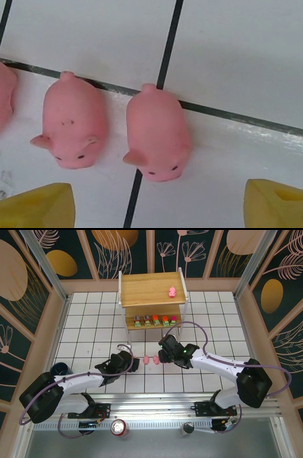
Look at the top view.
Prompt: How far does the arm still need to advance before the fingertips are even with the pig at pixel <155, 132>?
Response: 0.061 meters.

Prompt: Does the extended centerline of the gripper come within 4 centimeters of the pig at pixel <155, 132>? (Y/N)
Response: Y.

